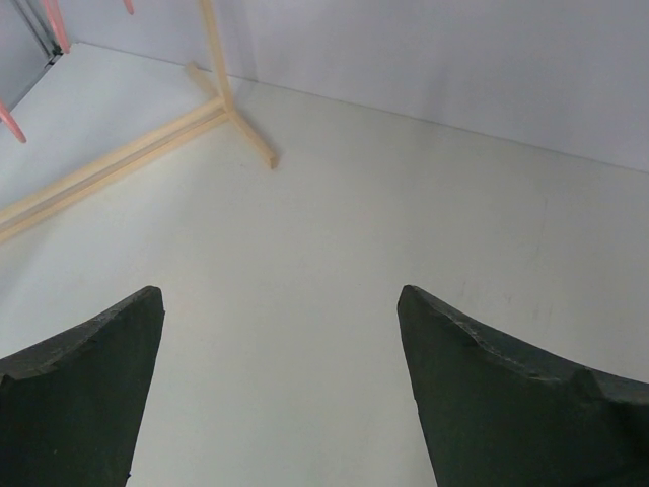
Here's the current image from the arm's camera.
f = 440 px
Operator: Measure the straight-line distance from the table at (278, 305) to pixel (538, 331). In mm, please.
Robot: 316mm
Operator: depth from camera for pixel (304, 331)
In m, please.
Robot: 0.541m
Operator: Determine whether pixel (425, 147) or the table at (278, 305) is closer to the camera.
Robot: the table at (278, 305)
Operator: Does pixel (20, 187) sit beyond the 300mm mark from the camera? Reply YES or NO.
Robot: YES
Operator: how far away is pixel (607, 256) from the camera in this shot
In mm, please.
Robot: 595mm
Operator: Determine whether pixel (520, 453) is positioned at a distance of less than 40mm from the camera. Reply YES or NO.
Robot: NO
